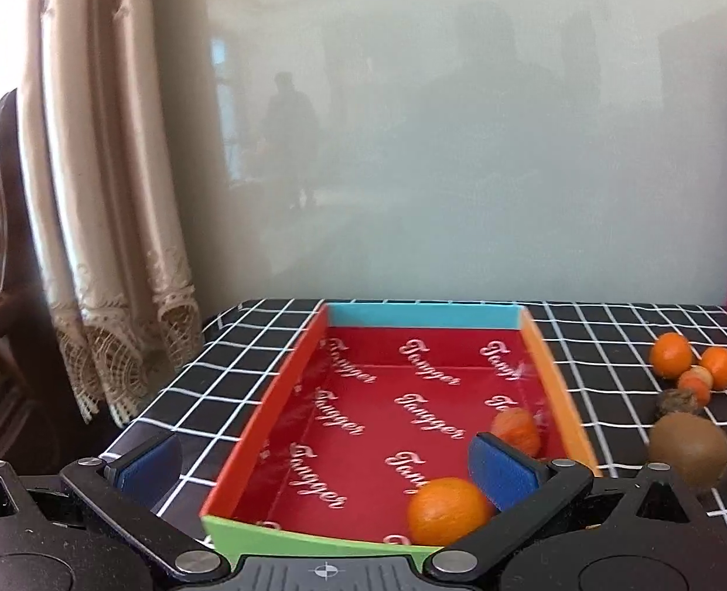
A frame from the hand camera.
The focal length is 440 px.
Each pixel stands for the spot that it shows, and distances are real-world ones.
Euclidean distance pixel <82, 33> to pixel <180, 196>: 11.3 inches
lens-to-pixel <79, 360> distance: 19.6 inches
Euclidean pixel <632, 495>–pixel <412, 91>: 20.3 inches
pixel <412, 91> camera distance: 19.5 inches
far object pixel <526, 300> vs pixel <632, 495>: pixel <526, 300>
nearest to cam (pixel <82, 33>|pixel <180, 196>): pixel <82, 33>
